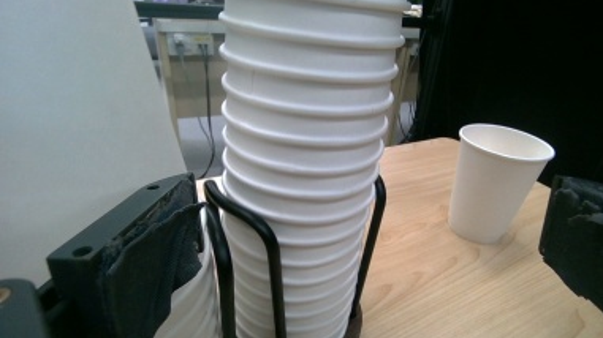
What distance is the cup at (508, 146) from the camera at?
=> Somewhere near 37.5 centimetres.
